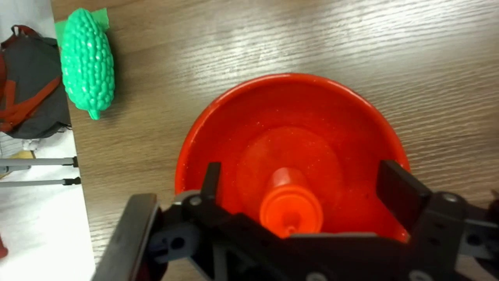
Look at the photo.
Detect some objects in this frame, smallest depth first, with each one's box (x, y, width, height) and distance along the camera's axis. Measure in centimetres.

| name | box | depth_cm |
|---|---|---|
| orange plastic bottle | [260, 167, 63, 71] | 16.2 |
| red bowl | [175, 73, 234, 168] | 23.8 |
| green bitter melon toy | [61, 9, 54, 111] | 24.3 |
| green tape | [55, 8, 55, 38] | 28.2 |
| black and red backpack | [0, 25, 70, 114] | 96.4 |

